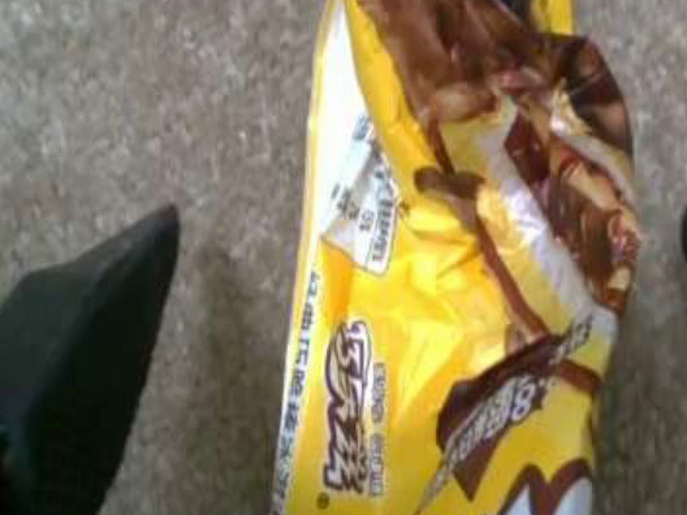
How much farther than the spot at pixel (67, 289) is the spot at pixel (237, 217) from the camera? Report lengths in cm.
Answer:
5.9 centimeters
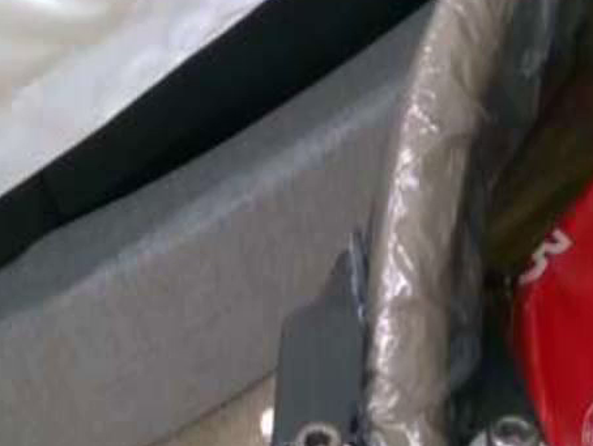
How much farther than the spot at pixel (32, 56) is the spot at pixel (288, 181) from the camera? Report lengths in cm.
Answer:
13.5 centimeters
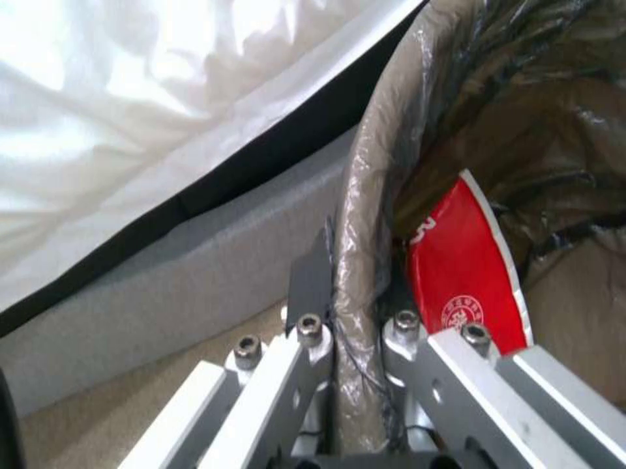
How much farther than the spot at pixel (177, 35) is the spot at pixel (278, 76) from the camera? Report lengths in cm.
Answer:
6.8 centimeters
